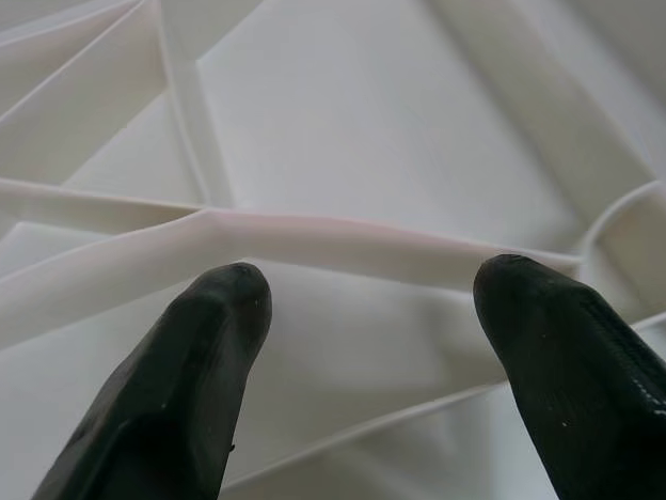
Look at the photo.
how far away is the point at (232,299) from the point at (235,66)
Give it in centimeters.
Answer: Around 12.8 centimeters.
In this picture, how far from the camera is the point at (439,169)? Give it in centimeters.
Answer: It's 13.8 centimeters away.
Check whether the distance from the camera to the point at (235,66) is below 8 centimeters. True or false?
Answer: false
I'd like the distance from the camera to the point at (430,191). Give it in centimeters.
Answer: About 13.4 centimeters from the camera.
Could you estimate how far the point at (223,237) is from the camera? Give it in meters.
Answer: 0.136 meters.
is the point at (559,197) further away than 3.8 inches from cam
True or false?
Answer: true
